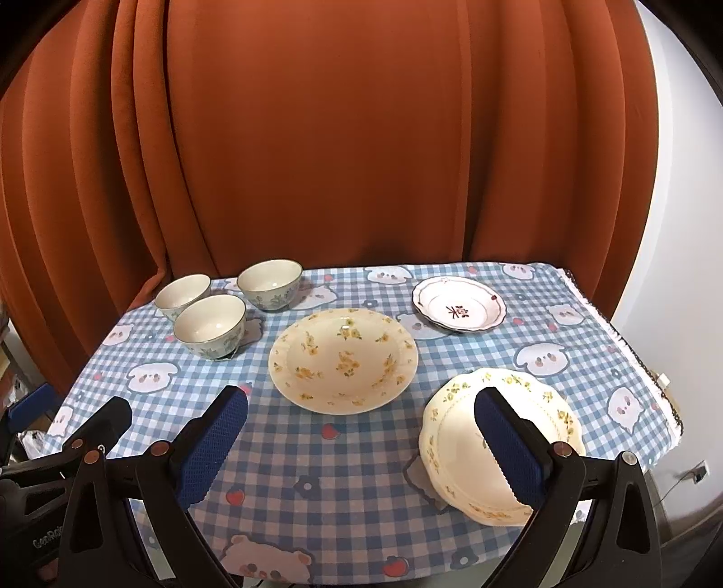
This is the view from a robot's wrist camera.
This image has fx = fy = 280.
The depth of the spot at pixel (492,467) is 10 in.
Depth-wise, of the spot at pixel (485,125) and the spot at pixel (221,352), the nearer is the spot at pixel (221,352).
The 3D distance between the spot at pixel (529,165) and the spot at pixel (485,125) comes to 6 in.
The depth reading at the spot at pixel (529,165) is 19 in.
